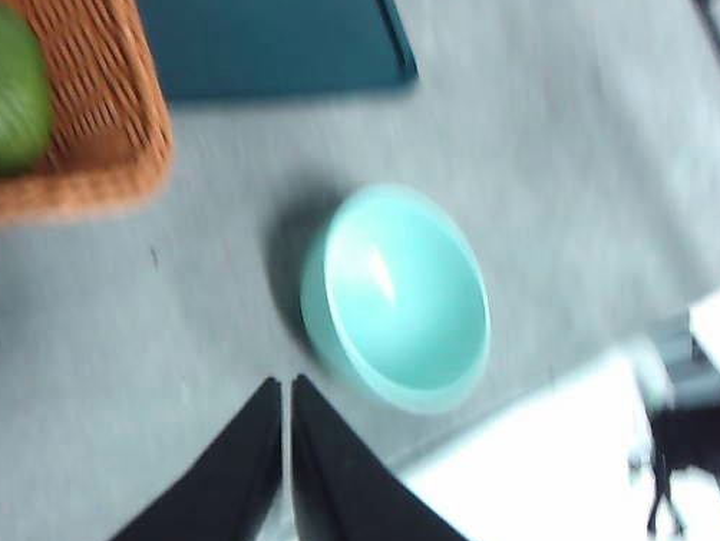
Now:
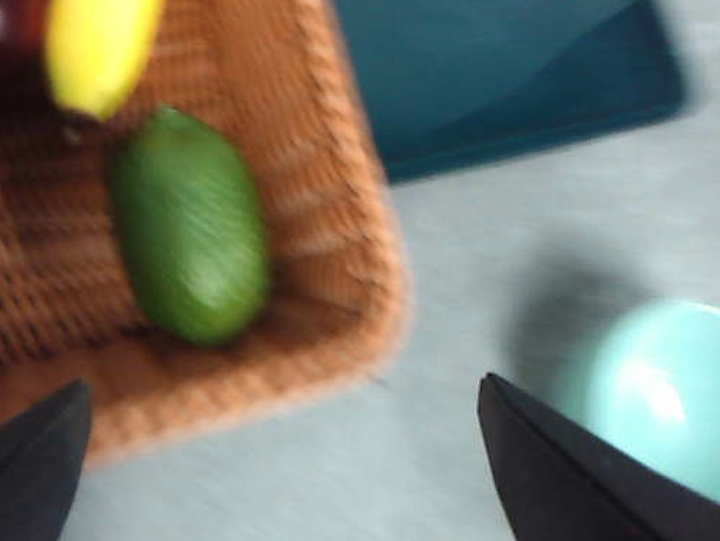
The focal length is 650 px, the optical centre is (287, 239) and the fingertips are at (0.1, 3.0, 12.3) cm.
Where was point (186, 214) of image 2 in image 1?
out of view
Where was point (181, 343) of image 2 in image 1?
out of view
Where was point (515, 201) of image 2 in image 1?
[278, 133]
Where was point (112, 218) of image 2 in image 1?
out of view
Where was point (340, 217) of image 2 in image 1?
[121, 86]
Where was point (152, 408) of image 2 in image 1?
out of view
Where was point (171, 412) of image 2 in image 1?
out of view
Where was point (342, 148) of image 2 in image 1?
[123, 29]
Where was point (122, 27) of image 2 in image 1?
out of view
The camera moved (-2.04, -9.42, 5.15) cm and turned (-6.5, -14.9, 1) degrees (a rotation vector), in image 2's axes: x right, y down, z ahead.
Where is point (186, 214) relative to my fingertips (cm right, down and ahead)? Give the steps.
In image 1: out of view, so can't triangulate
Depth by eye: about 22.8 cm
Right of the camera = (x - centre x) * depth / focal length = (186 - 287) * 22.8 / 650 = -3.5 cm
Down from the camera = (y - centre y) * depth / focal length = (214 - 239) * 22.8 / 650 = -0.9 cm
Offset = (right, down, depth) - fingertips = (-3.5, -0.9, 22.8) - (0.1, 3.0, 12.3) = (-3.6, -3.9, 10.5) cm
Is that point where the fingertips would close? no
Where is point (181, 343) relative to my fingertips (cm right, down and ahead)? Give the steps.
In image 1: out of view, so can't triangulate
Depth by eye: about 24.7 cm
Right of the camera = (x - centre x) * depth / focal length = (181 - 287) * 24.7 / 650 = -4.0 cm
Down from the camera = (y - centre y) * depth / focal length = (343 - 239) * 24.7 / 650 = 4.0 cm
Offset = (right, down, depth) - fingertips = (-4.0, 4.0, 24.7) - (0.1, 3.0, 12.3) = (-4.1, 1.0, 12.4) cm
Is that point where the fingertips would close? no
